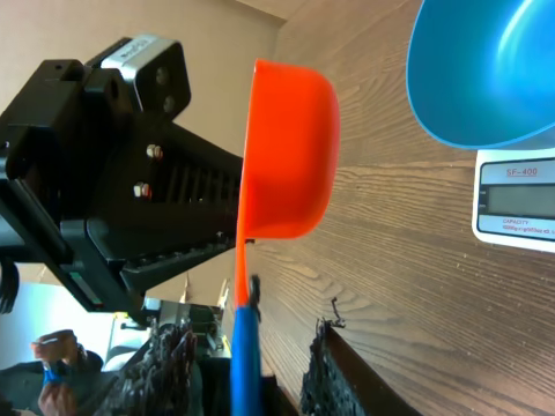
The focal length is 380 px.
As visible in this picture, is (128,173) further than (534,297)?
No

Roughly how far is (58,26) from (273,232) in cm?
89.1

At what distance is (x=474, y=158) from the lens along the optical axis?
0.346m

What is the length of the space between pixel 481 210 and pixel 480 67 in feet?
0.362

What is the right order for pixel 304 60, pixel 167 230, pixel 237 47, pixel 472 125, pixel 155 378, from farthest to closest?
1. pixel 237 47
2. pixel 304 60
3. pixel 472 125
4. pixel 167 230
5. pixel 155 378

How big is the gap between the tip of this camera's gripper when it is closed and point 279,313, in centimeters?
57.7

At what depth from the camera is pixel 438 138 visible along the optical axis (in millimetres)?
244

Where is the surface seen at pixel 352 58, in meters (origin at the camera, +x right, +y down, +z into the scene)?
(0.114, -0.231, 0.584)

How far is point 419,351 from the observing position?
1.191 feet

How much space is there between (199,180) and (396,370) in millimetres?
328

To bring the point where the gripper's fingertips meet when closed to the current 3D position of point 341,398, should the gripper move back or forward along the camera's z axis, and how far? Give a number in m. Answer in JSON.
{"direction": "back", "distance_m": 0.026}

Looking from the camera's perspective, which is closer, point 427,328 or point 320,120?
point 320,120

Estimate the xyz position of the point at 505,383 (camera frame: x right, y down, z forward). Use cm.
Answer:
(16.7, 12.9, 28.5)

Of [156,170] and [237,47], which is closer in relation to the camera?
[156,170]

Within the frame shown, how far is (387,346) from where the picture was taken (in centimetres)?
40.1

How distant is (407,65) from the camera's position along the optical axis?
285 millimetres

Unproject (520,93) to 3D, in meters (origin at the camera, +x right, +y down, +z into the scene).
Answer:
(0.172, -0.081, 0.274)

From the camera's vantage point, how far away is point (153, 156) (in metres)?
0.145

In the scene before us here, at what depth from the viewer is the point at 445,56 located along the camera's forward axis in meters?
0.289

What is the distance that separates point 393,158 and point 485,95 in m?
0.166

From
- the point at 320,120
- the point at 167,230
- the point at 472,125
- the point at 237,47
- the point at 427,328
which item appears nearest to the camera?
the point at 320,120

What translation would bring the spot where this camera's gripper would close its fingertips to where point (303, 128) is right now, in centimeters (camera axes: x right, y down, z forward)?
(1.3, -5.8, 1.6)

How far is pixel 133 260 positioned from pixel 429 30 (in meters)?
0.269

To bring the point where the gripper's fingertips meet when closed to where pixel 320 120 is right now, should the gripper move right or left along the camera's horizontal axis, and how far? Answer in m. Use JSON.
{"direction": "right", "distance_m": 0.019}

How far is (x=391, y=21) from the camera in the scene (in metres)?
0.504

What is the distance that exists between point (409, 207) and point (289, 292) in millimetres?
292

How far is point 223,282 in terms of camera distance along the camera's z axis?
3.262 feet
